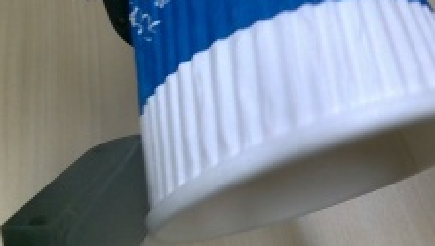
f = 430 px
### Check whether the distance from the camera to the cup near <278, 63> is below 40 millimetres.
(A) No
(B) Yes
(A)

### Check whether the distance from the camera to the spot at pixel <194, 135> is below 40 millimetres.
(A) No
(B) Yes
(A)

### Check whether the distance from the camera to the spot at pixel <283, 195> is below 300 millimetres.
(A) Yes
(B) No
(A)

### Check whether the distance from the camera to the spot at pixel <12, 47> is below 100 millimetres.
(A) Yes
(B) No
(B)

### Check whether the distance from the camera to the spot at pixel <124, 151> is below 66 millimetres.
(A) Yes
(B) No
(B)

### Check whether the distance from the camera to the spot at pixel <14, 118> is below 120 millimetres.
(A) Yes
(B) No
(B)

